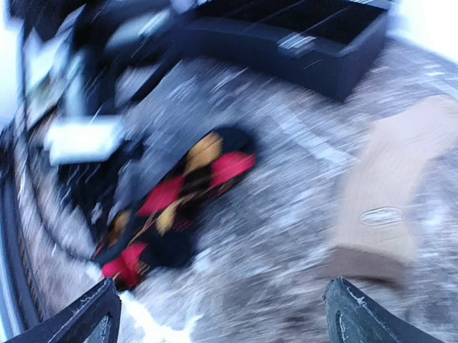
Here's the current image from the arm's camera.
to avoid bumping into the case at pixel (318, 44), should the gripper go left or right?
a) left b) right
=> a
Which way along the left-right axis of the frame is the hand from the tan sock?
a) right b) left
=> b
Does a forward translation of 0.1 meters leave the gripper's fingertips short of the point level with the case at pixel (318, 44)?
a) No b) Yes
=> b
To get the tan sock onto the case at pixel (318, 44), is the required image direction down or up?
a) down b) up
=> b
